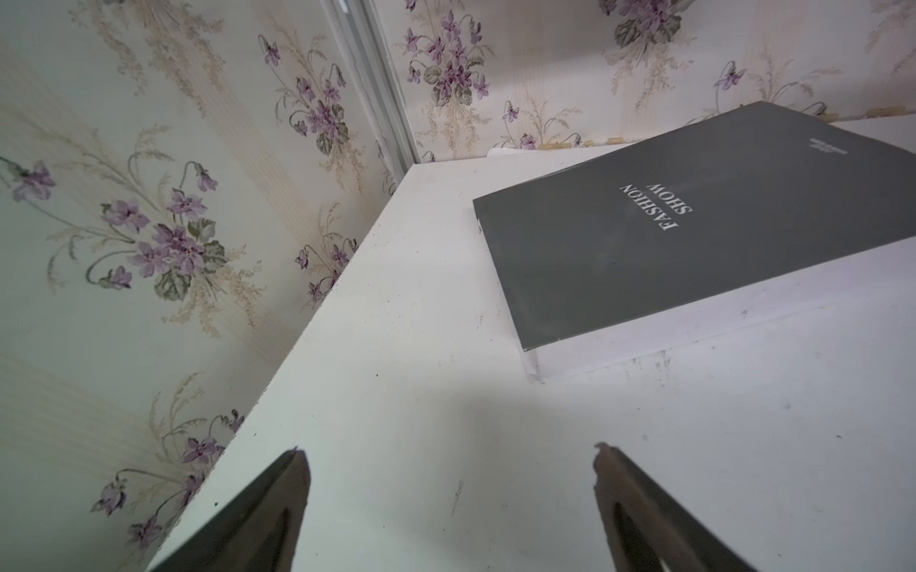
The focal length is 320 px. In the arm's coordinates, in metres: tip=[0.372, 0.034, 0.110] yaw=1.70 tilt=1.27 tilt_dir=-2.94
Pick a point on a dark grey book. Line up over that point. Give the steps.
Dark grey book: at (755, 195)
Where the gripper would land: (501, 536)
Error right in the picture ≈ 0.197 m
Error up in the picture ≈ 0.160 m
Picture right, in the arm's axes = (cos(yaw), sin(yaw)) = (cos(1.70), sin(1.70)) = (-0.129, 0.992)
Picture up, in the arm's axes = (-sin(yaw), cos(yaw)) = (-0.992, -0.129)
Move = error right × picture right + error up × picture up = 0.197 × (-0.129, 0.992) + 0.160 × (-0.992, -0.129) = (-0.184, 0.175) m
Target = tip + move = (0.372, 0.034) + (-0.184, 0.175) = (0.188, 0.209) m
Distance to move = √((-0.184)² + 0.175²) = 0.254 m
Lined up before the move (within 0.02 m)? 0.254 ≥ 0.02, so no
